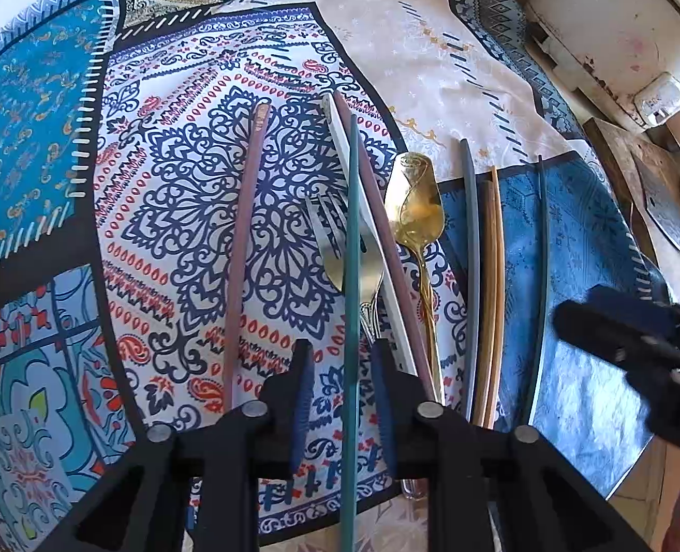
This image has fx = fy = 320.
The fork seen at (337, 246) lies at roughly 15 centimeters from the camera.
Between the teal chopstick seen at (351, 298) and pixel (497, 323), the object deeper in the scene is pixel (497, 323).
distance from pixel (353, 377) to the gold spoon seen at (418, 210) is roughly 9 centimeters
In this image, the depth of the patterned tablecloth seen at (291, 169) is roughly 15 centimeters.
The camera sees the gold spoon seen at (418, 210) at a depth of 15 centimeters.
